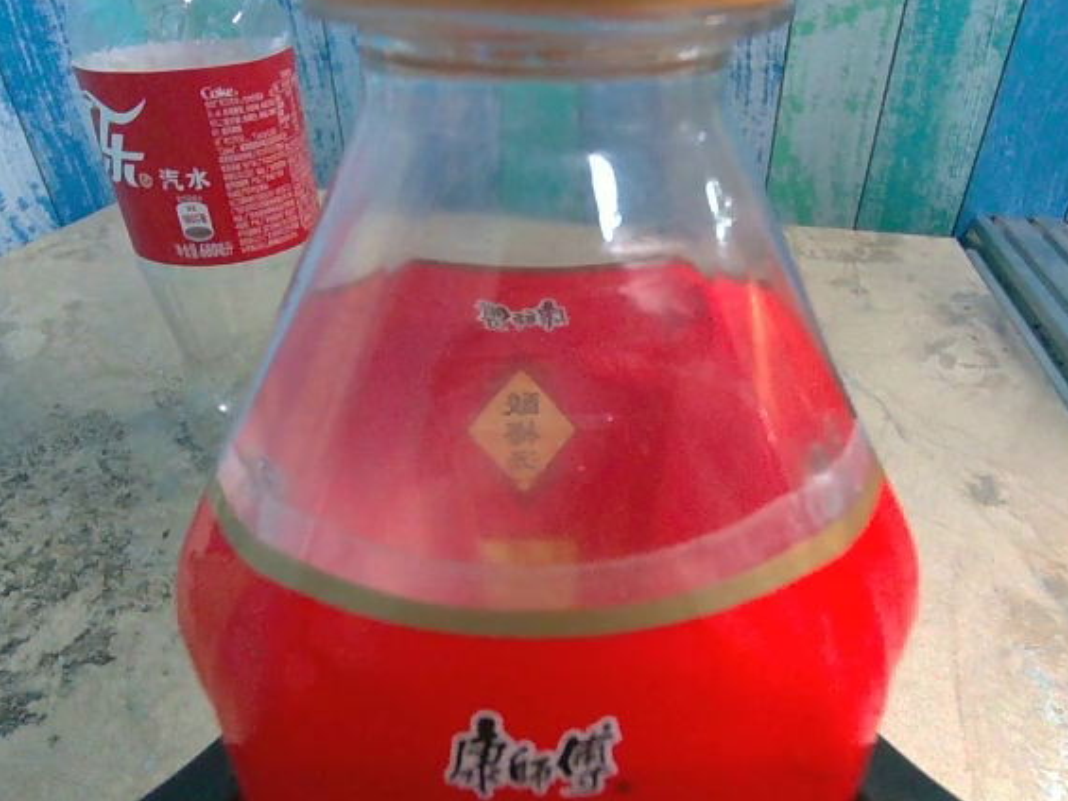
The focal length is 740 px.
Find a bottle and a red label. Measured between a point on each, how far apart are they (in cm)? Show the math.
Bottle: pixel (182, 50), depth ≈ 22.4 cm
Red label: pixel (203, 144), depth ≈ 23.6 cm
Gap across the image ≈ 2.5 cm
Depth gap = 23.6 − 22.4 = 1.2 cm
Straight-line distance = √(gap across the image² + depth gap²) = √(2.5² + 1.2²) = 2.8 cm
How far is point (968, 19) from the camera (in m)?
0.546
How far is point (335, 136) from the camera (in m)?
0.723
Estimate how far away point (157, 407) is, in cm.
37.4
